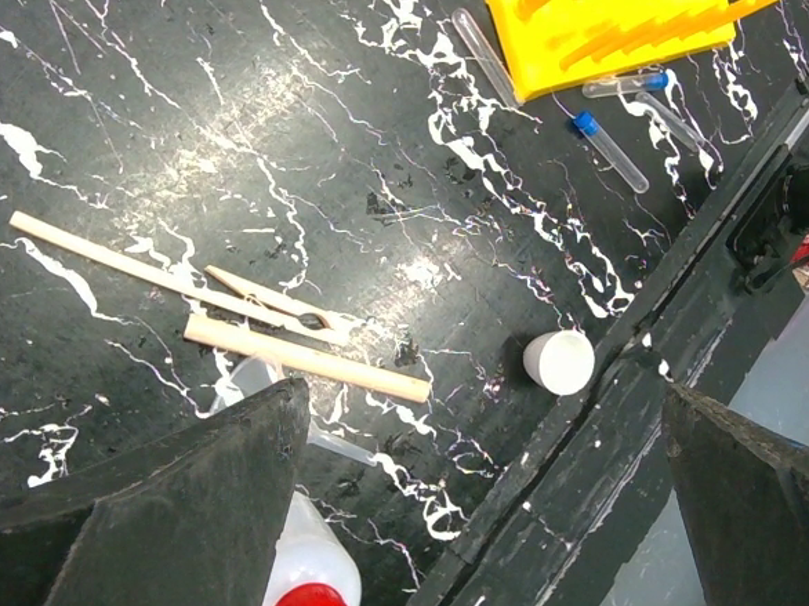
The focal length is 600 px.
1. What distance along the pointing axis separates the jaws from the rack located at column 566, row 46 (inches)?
13.3
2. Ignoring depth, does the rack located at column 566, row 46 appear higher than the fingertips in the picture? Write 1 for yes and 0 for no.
1
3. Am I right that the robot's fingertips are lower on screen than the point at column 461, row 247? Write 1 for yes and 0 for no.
1
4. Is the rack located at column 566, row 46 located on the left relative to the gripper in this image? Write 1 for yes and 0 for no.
0
